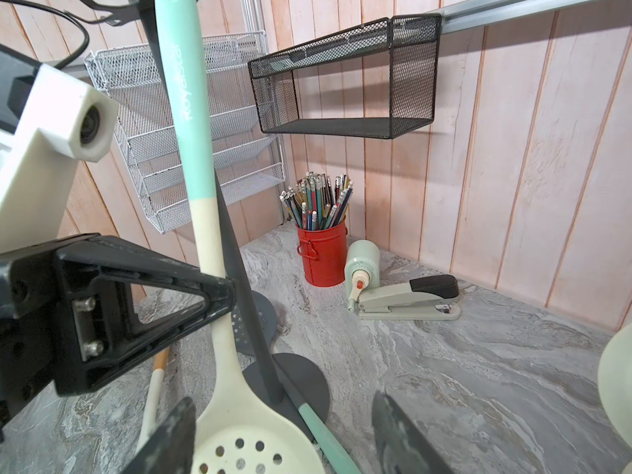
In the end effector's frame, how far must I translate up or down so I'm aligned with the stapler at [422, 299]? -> In gripper coordinates, the vertical correction needed to align with the stapler at [422, 299] is 17.9 centimeters down.
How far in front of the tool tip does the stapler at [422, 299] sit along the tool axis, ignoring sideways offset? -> Depth-wise, along the approach, the stapler at [422, 299] lies in front of the fingers by 30.3 centimeters.
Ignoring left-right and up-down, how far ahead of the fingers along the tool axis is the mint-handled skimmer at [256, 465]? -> To be level with the mint-handled skimmer at [256, 465], the gripper must still advance 2.9 centimeters.
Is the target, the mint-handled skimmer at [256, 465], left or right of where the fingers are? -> To reach the mint-handled skimmer at [256, 465], the hand has to go left.
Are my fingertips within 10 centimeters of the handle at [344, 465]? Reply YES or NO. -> NO
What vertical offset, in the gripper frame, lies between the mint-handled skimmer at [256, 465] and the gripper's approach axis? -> In the wrist camera image, the vertical offset of the mint-handled skimmer at [256, 465] from the gripper's pointing line is 8.0 centimeters down.
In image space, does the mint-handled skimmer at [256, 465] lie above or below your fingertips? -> The mint-handled skimmer at [256, 465] appears below the fingertips in the shot.
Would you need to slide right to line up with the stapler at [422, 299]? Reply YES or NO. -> YES
